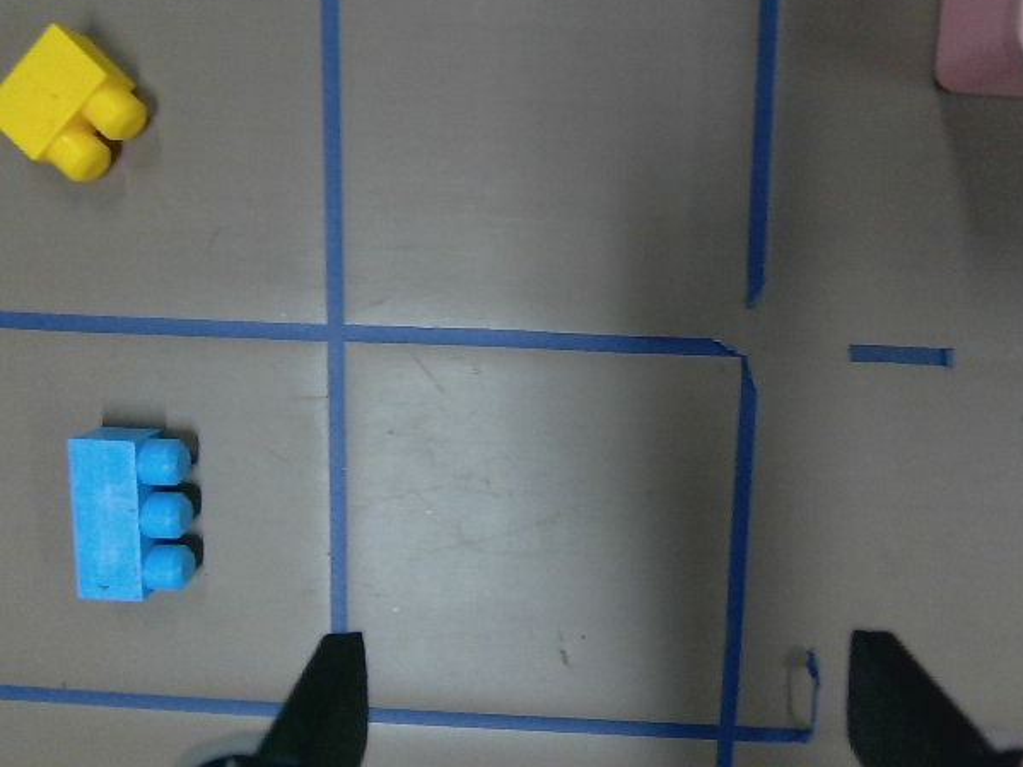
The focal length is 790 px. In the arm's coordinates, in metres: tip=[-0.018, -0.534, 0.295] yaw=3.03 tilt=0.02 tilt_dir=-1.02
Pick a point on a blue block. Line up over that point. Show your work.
Blue block: at (120, 467)
Where the gripper would land: (583, 407)
Offset right in the picture: about -0.261 m
Offset up in the picture: about -0.024 m
Picture right, in the arm's axes = (cos(yaw), sin(yaw)) = (cos(3.03), sin(3.03)) = (-0.994, 0.111)
Picture up, in the arm's axes = (-sin(yaw), cos(yaw)) = (-0.111, -0.994)
Move = offset right * picture right + offset up * picture up = -0.261 * (-0.994, 0.111) + (-0.024) * (-0.111, -0.994) = (0.262, -0.005) m
Target = tip + move = (-0.018, -0.534) + (0.262, -0.005) = (0.244, -0.539) m
Length of the move = sqrt(0.262^2 + (-0.005)^2) = 0.262 m
Lined up before moving (within 0.02 m)? 0.262 >= 0.02, so no
